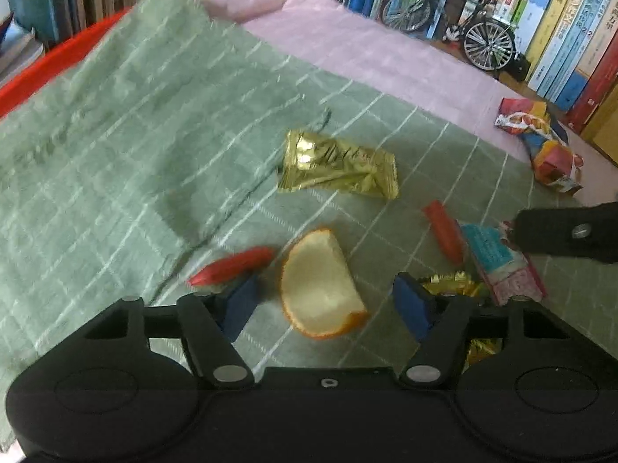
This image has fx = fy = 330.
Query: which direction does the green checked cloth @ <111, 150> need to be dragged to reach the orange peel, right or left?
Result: Right
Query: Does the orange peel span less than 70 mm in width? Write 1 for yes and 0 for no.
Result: 1
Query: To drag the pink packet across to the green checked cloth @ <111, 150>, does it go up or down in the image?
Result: Up
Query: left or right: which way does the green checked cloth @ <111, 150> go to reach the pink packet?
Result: Right
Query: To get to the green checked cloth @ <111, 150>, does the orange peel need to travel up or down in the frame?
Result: Up
